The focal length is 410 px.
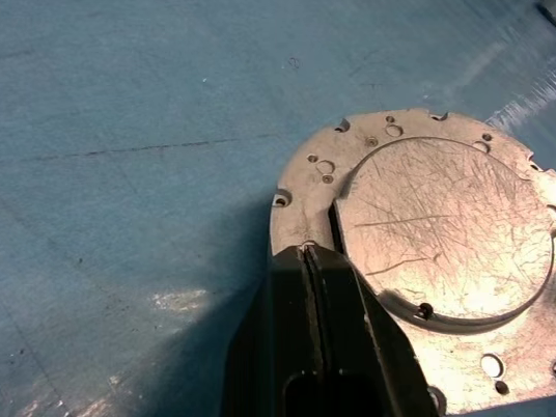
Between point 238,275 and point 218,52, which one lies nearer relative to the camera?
point 238,275

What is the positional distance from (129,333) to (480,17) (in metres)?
0.452

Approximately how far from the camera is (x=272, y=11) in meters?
0.232

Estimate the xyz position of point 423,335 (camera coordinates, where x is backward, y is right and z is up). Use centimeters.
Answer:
(-9.9, 3.5, -3.1)

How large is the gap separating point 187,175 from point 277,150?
42mm

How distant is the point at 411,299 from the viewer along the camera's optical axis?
0.324 feet

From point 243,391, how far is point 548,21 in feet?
2.135

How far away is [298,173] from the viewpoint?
121 millimetres

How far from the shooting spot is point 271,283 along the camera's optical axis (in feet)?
0.256

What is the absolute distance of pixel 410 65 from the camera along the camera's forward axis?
0.283 meters

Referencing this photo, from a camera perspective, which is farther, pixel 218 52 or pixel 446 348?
pixel 218 52

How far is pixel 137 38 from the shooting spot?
0.171 m

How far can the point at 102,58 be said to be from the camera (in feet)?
0.517

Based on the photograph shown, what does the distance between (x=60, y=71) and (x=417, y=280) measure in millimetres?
141

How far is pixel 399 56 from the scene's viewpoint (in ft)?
0.925

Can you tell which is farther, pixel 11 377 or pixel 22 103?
pixel 22 103

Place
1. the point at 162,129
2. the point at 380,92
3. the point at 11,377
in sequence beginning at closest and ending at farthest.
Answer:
the point at 11,377
the point at 162,129
the point at 380,92

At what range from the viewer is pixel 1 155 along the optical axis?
0.120m

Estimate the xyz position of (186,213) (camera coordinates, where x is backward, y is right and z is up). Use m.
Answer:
(-0.139, -0.031, -0.002)

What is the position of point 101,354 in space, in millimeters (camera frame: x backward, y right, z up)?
(-101, -45, -37)

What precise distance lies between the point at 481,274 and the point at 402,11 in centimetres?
28.3

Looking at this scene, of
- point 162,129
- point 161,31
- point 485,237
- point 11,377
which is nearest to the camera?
point 11,377

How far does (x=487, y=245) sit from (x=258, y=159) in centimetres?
8.8
